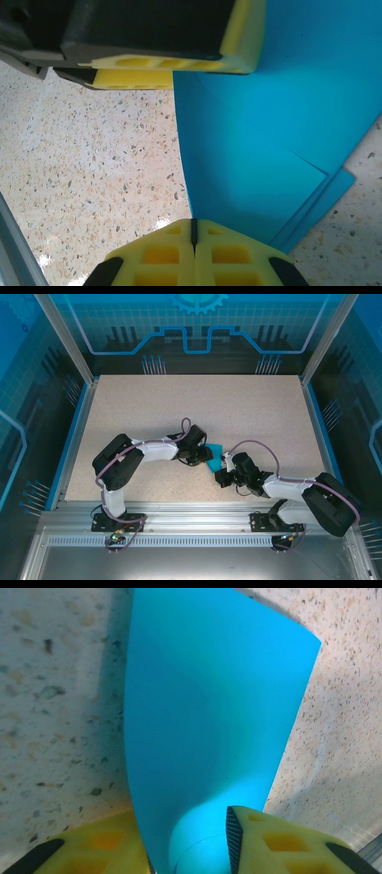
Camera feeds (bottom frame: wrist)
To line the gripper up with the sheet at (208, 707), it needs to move 6 mm right.
